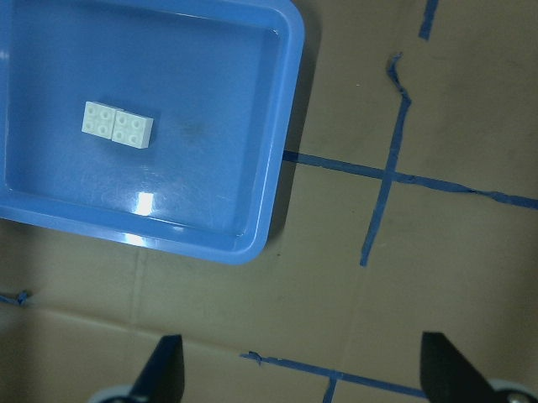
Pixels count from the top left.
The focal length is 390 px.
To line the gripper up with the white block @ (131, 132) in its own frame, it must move 10 cm up.
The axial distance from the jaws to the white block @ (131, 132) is 26 cm.
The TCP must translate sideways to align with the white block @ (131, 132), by 16 cm left.
